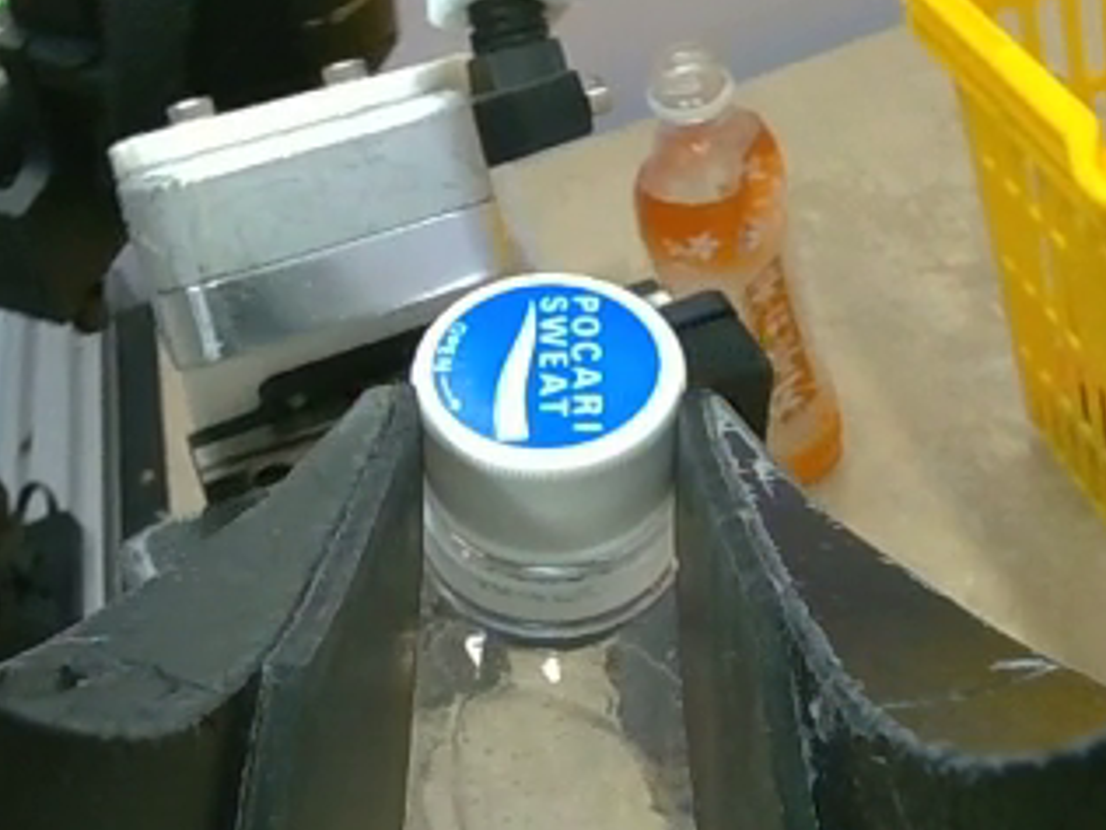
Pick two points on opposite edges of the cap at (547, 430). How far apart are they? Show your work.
Physical span ~ 3.8 cm
Edge pixels: (547, 274), (547, 635)
Span in pixels = 635 - 274 = 361 px
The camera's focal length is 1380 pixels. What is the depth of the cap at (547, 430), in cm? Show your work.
Distance = focal length * physical span / span in pixels = 1380 * 3.8 / 361 = 14.5 cm
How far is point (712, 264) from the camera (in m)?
0.510
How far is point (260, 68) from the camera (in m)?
0.237
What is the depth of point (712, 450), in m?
0.121
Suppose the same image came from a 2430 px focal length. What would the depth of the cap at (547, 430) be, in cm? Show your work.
Distance = focal length * physical span / span in pixels = 2430 * 3.8 / 361 = 25.6 cm
